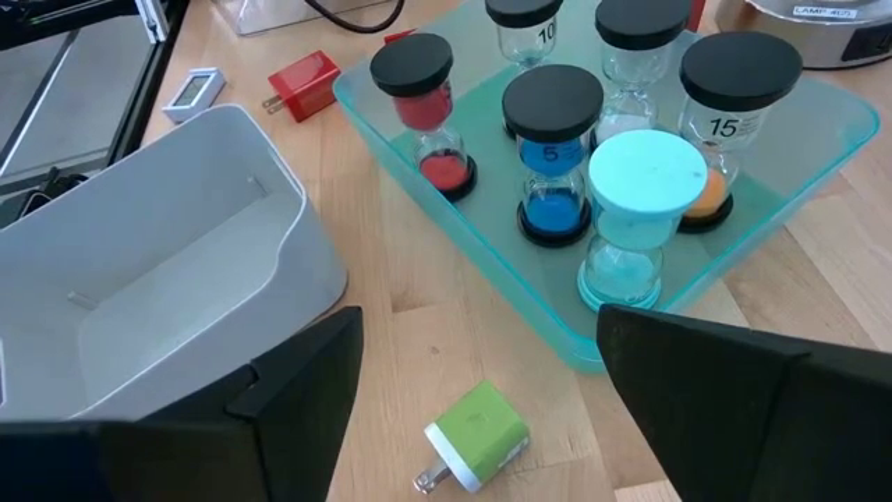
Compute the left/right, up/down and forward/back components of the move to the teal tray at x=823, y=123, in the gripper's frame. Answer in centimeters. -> right by 18.2 cm, up by 3.6 cm, forward by 14.2 cm
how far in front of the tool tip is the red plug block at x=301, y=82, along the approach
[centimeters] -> 32.0 cm
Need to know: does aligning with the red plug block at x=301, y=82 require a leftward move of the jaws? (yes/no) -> yes
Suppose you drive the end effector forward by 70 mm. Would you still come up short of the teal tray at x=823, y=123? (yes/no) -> yes
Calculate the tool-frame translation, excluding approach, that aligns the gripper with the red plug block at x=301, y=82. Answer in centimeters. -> left by 13.5 cm, up by 5.3 cm
